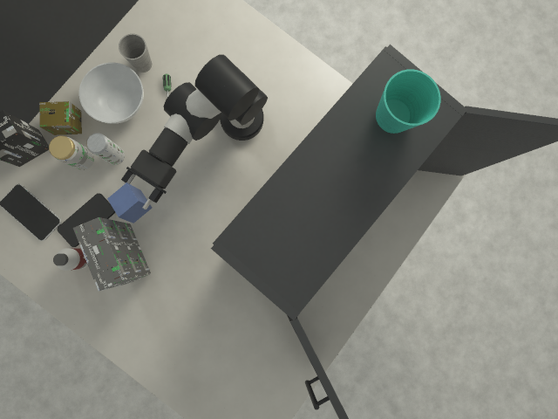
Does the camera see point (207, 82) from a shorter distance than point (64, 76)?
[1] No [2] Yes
2
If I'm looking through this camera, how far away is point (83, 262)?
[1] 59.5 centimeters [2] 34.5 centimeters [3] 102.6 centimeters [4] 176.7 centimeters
3
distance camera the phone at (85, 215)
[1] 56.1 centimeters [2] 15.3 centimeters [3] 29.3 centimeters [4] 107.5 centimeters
4
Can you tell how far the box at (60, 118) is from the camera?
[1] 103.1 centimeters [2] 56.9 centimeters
1
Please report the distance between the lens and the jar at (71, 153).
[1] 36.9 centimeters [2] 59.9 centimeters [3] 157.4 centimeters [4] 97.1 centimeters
4
